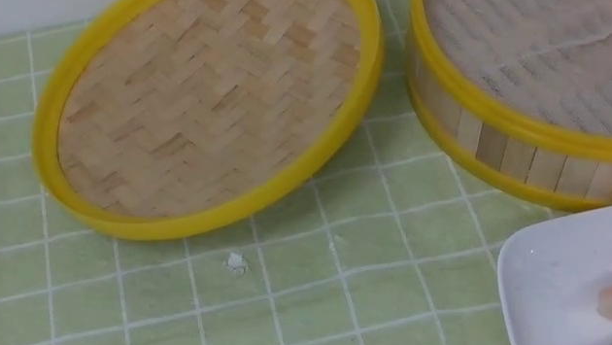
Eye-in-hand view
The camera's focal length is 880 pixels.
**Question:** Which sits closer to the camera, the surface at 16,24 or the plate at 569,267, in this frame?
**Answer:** The nearer one is the plate at 569,267.

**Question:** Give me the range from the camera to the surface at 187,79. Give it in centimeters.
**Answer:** Roughly 65.1 cm.

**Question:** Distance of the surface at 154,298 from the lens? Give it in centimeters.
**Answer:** Approximately 56.4 cm.

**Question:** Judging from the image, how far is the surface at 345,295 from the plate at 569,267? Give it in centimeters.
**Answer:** The distance is about 13.7 cm.

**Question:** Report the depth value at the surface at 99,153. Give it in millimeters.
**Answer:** About 622 mm from the camera.

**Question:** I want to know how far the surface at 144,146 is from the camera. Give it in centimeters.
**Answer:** Its depth is about 62.0 cm.

